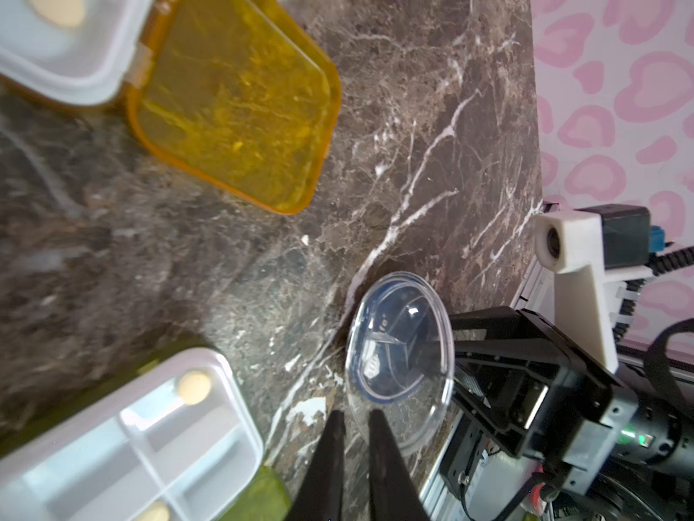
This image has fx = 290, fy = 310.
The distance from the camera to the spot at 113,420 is 9.2 centimeters.
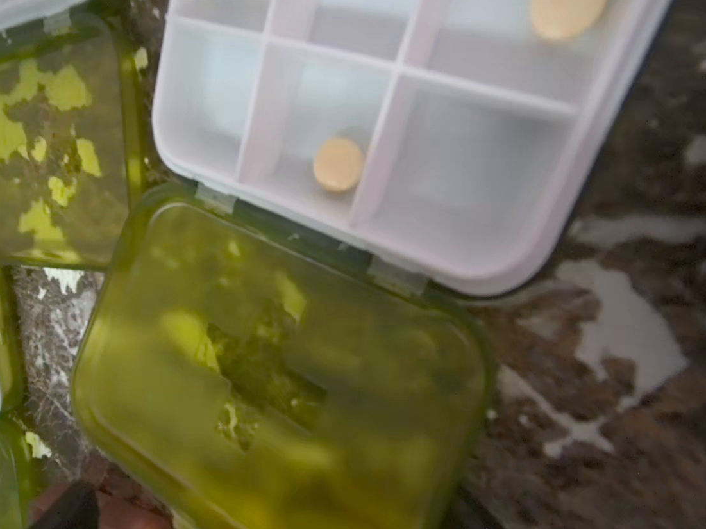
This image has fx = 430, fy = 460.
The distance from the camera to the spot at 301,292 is 11.5 centimeters.
